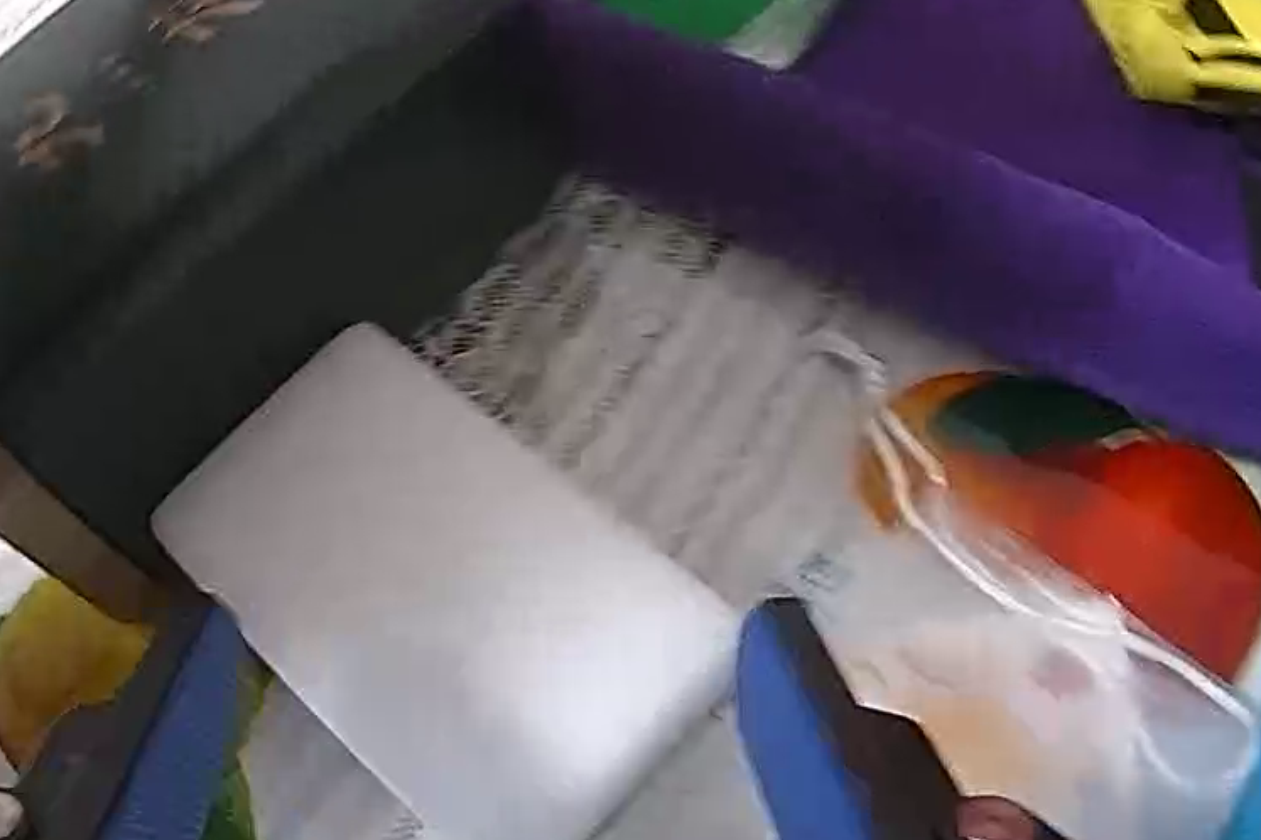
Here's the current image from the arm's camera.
the white foam block near (x=480, y=631) real width ... 4.8 cm.
the white foam block near (x=480, y=631) depth (from camera) ... 13.8 cm.
the purple garment near (x=957, y=159) ↔ the white foam block near (x=480, y=631) distance ... 10.8 cm.
the purple garment near (x=957, y=159) distance to camera ... 15.9 cm.
the box near (x=292, y=120) observed depth ... 15.0 cm.
